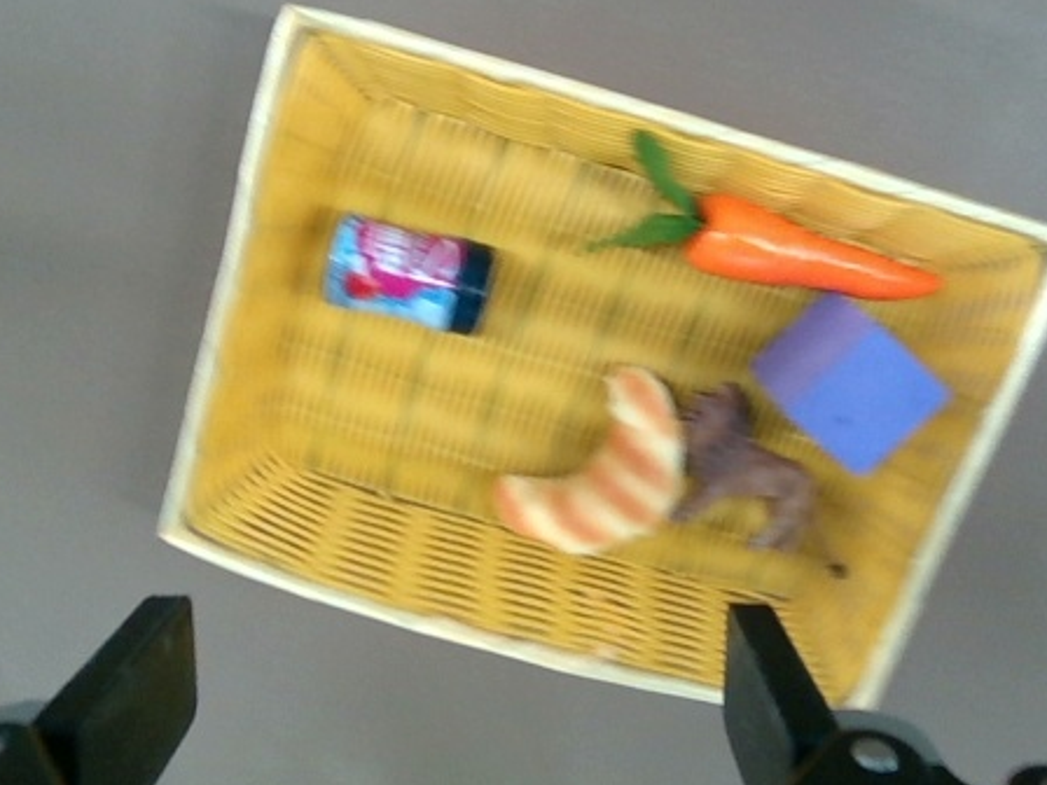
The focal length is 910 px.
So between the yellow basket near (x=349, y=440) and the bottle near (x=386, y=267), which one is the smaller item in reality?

The bottle

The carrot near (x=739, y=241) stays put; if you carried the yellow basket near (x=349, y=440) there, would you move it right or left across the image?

Right

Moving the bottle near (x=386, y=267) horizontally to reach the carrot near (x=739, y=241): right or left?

Right

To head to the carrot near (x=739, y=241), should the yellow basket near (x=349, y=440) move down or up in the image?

Up

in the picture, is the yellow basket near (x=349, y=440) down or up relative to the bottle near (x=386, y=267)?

Down

